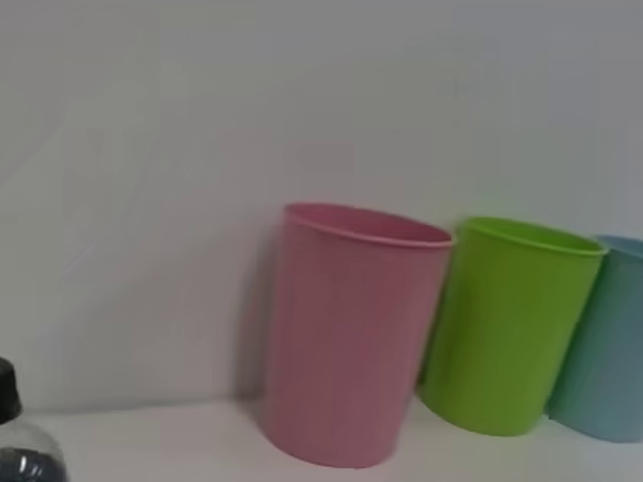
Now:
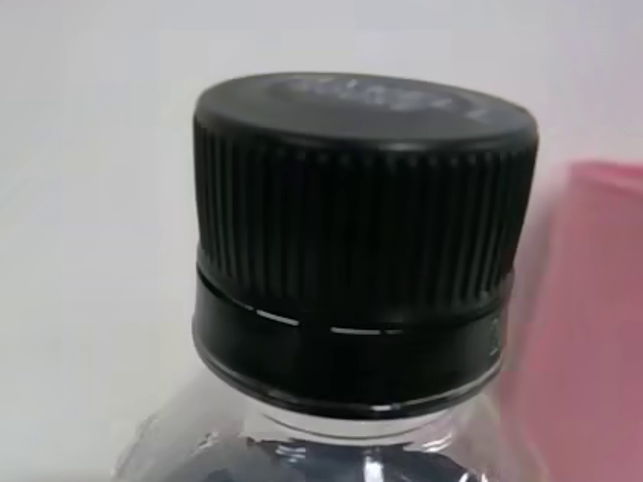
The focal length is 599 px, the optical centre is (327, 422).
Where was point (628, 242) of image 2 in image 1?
[303, 249]
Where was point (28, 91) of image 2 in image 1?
out of view
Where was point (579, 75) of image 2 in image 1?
[295, 148]
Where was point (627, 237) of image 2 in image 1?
[302, 246]
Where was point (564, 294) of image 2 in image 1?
[282, 278]
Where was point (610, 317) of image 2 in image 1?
[302, 290]
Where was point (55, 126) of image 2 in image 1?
out of view
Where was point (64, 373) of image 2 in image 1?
out of view
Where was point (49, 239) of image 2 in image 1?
out of view
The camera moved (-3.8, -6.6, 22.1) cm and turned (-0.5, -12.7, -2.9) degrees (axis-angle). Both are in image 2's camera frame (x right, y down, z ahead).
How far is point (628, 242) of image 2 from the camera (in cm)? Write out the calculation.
Match in image 1: (303, 249)
Lens distortion: small
Without the rotation = (303, 249) rotated by (0.5, 12.7, 2.9) degrees = (446, 243)
Parallax in x = 446 - 628 = -182 px
Pixels from centre = 446 - 327 = 119 px
Depth = (focal length * move right - pixels from centre * move ahead) / parallax = (599 * (-3.8) - 119 * 22.1) / (-182) = (-2276.2 - 2629.9) / (-182) = -4906.1 / (-182) = 27.0 cm
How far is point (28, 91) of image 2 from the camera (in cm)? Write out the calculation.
Match in image 1: out of view, so can't triangulate
Depth: about 28.7 cm
